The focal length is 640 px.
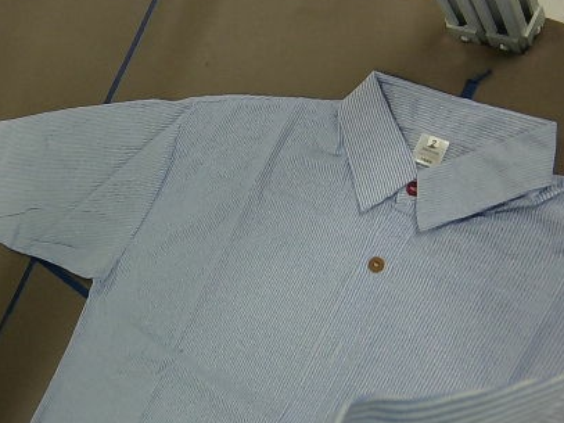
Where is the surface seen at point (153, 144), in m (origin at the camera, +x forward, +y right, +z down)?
(0.698, -0.142, -0.073)

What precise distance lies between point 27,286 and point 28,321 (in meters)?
0.043

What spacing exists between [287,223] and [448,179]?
0.148 meters

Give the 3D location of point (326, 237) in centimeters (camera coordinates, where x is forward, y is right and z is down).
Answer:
(57.2, 3.9, 2.3)

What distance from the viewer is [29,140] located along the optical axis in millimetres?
805

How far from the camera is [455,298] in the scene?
1.662 feet

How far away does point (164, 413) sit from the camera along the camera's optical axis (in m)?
0.606

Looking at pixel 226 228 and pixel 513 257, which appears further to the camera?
pixel 226 228

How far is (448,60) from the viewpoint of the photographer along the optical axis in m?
0.560

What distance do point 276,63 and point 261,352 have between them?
0.936 ft

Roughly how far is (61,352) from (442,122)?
46.6cm

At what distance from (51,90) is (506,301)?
604 millimetres

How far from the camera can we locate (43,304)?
0.725m

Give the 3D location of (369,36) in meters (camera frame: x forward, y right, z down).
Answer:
(0.602, 0.079, -0.160)

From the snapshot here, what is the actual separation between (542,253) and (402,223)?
0.353ft

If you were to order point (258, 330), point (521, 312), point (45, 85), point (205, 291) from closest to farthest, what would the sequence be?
point (521, 312) < point (258, 330) < point (205, 291) < point (45, 85)

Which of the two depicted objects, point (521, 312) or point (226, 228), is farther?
point (226, 228)

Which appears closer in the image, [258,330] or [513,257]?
[513,257]

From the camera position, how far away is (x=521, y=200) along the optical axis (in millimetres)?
500

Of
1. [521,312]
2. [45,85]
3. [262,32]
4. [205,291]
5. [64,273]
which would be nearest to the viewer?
[521,312]

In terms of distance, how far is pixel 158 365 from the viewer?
62.3 centimetres

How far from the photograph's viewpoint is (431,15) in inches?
22.70

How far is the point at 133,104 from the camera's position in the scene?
72.8 centimetres
